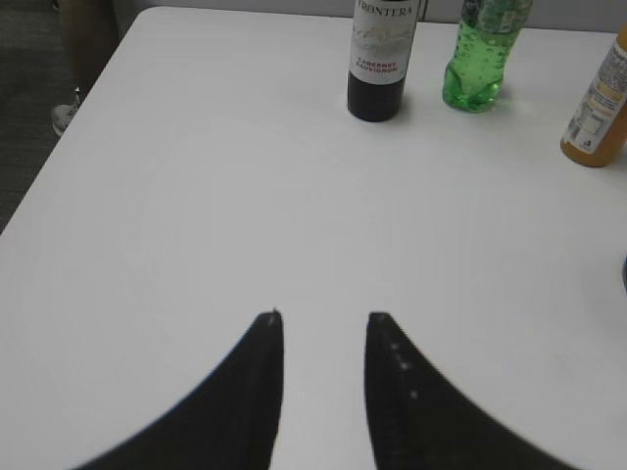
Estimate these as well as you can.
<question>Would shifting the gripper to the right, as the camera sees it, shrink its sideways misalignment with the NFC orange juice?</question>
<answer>yes</answer>
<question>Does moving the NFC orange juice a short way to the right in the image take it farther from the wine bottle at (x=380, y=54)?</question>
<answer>yes</answer>
